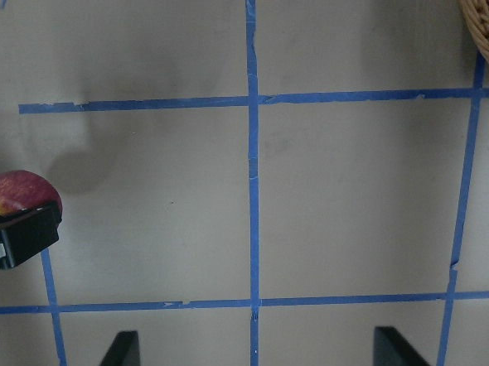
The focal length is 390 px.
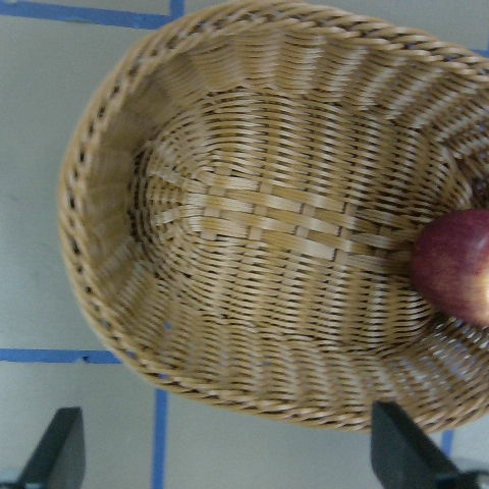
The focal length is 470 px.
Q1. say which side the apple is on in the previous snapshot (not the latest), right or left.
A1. left

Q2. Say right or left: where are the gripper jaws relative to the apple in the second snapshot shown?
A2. left

